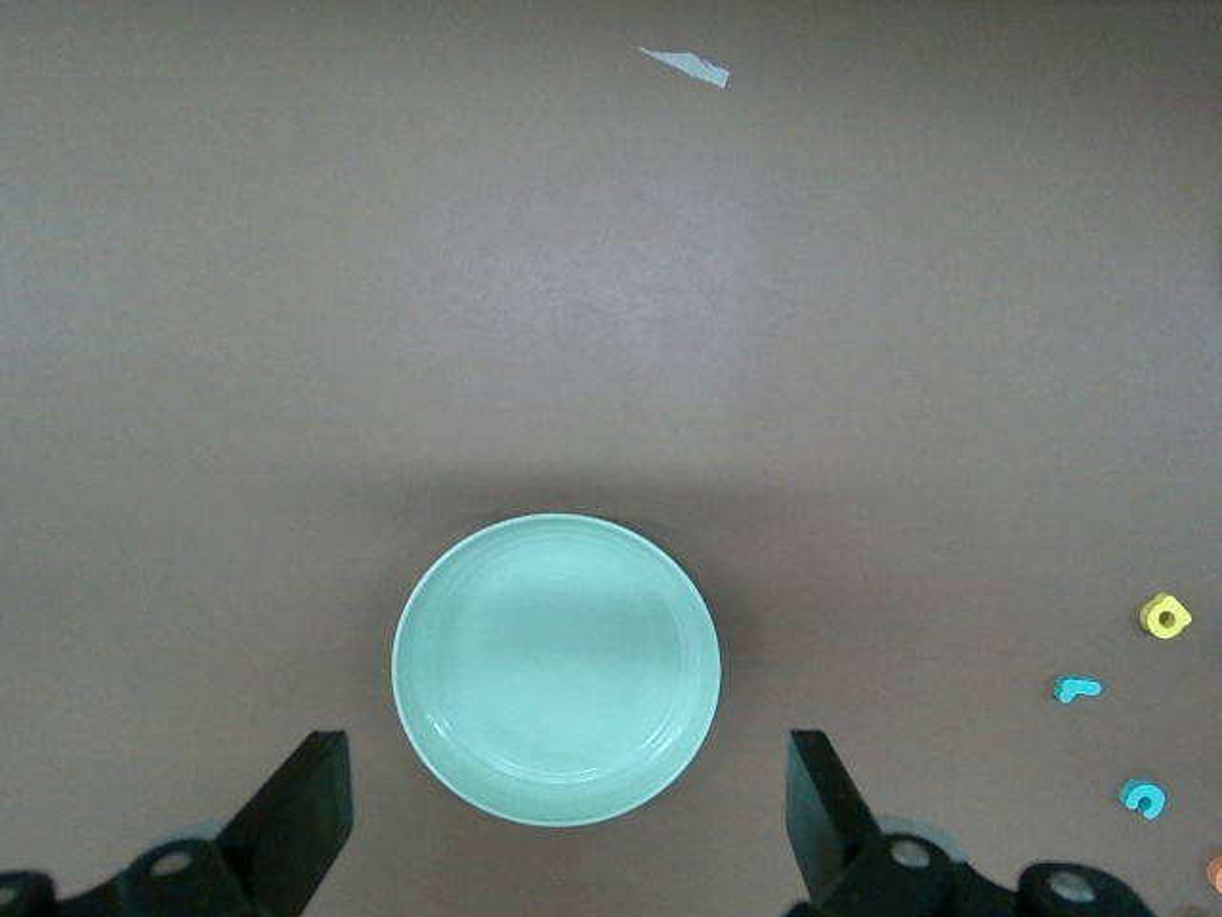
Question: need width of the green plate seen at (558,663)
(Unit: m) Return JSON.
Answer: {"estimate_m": 0.197}

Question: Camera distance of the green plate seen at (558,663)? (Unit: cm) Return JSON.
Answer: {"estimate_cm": 46.8}

